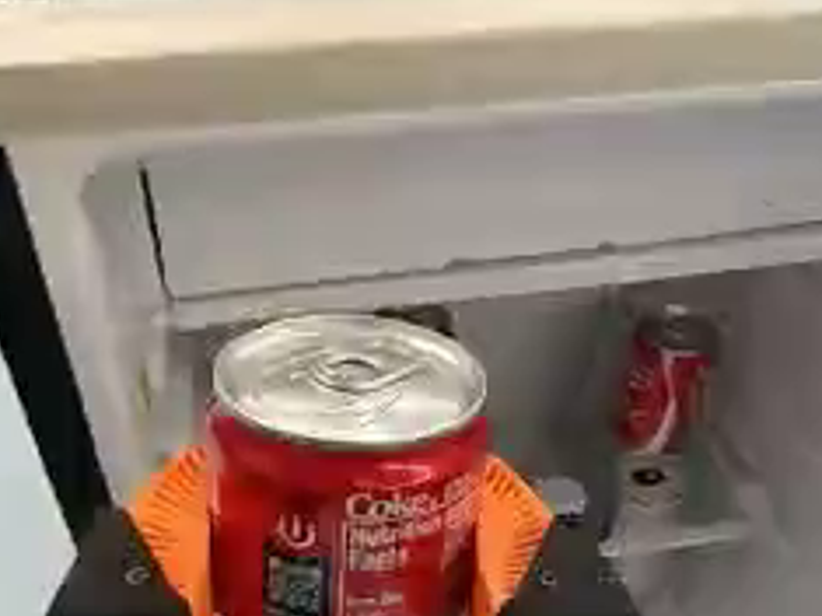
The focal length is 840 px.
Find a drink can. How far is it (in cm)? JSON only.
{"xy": [673, 341], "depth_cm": 61.8}
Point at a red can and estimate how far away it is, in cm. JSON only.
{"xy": [313, 551], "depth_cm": 16.1}
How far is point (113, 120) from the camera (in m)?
0.231
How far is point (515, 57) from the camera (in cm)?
23.4
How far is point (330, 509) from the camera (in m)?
0.160
